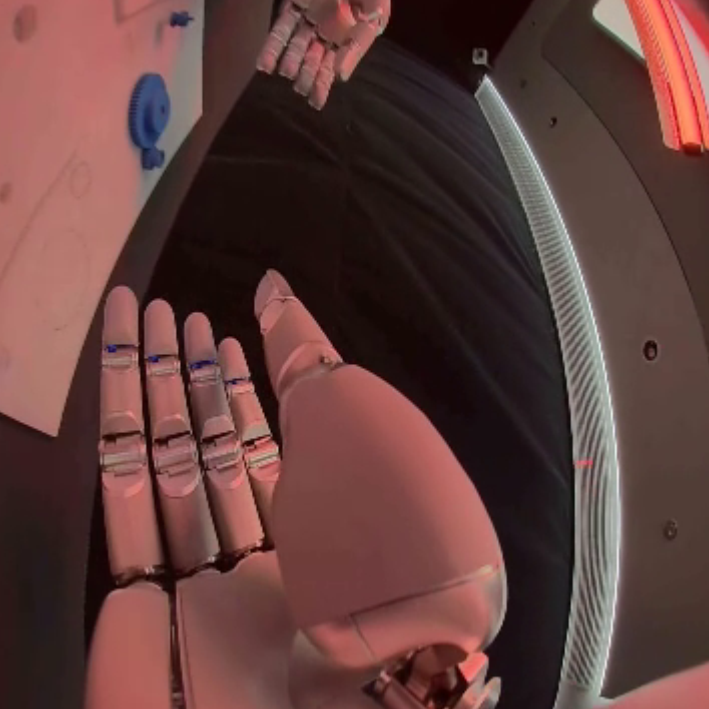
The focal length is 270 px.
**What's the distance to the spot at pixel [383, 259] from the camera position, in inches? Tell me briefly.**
Around 30.6 inches.

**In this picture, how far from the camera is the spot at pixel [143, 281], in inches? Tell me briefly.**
Its depth is about 11.1 inches.

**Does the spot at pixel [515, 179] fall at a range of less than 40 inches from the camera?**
no

